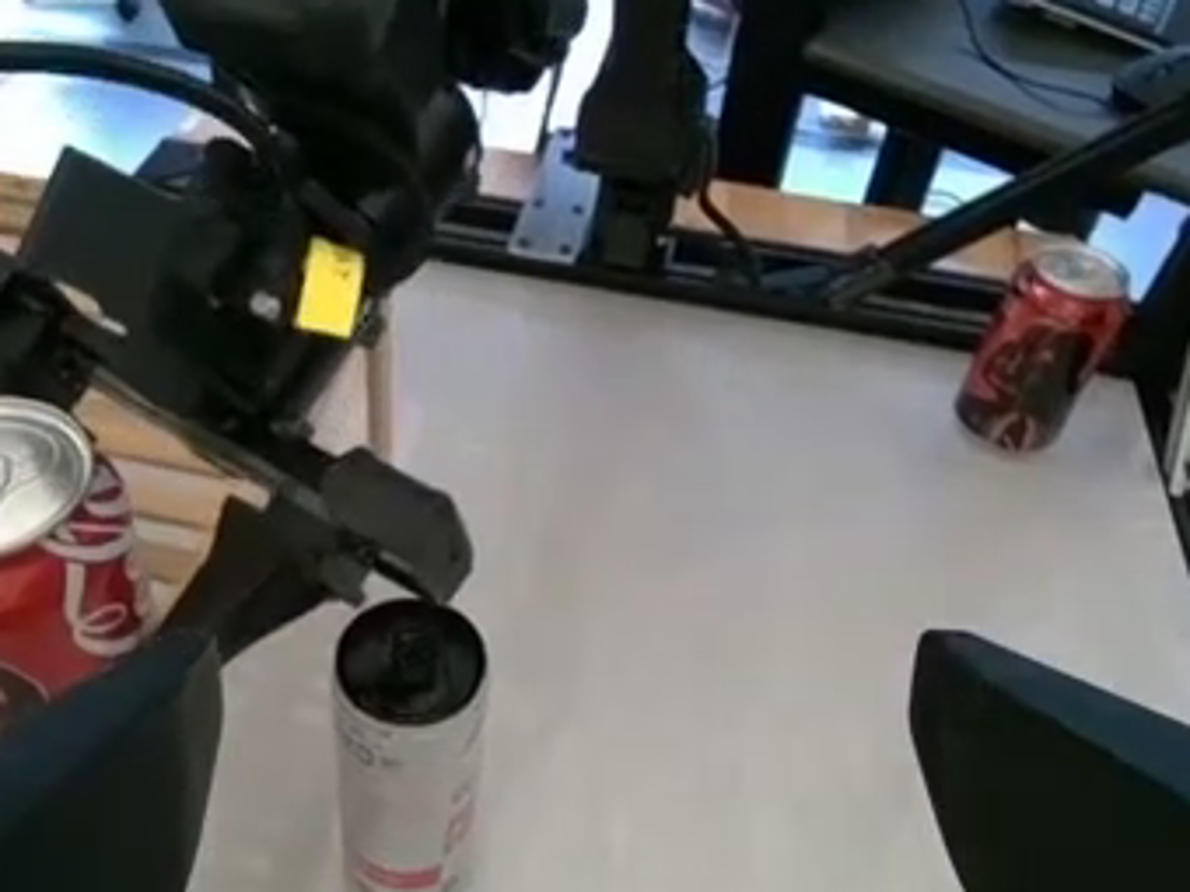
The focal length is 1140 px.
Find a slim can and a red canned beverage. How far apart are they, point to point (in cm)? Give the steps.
Slim can: pixel (414, 655), depth ≈ 40.2 cm
Red canned beverage: pixel (1051, 334), depth ≈ 65.0 cm
Offset across the image ≈ 38.8 cm
Depth offset = 65.0 − 40.2 = 24.8 cm
Distance = √(offset across the image² + depth offset²) = √(38.8² + 24.8²) = 46.0 cm
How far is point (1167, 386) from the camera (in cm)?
74.9
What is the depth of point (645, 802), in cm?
53.6
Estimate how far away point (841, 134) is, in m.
1.145
